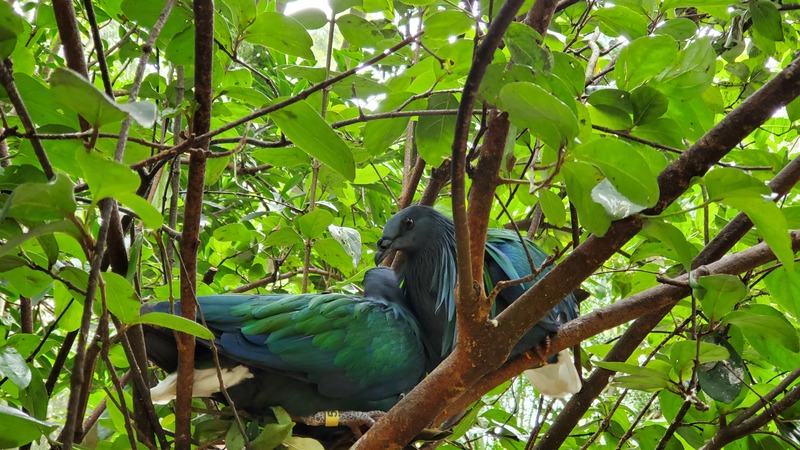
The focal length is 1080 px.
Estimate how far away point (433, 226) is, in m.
1.363
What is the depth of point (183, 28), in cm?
101.0
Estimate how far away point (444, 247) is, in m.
1.356
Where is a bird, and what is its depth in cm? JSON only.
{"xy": [300, 351], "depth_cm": 120.4}
